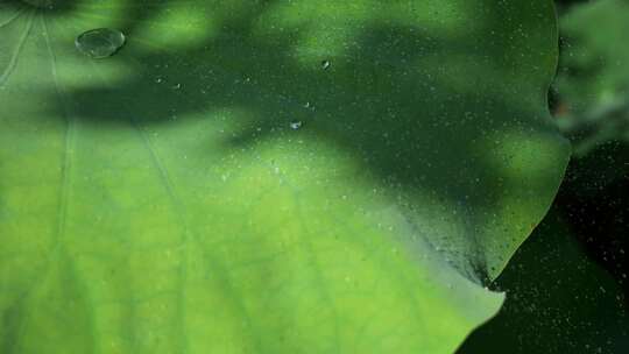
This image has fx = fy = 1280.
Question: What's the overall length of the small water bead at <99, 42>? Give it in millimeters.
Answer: 18 millimeters

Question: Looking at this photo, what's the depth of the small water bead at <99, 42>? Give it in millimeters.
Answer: 457 millimeters

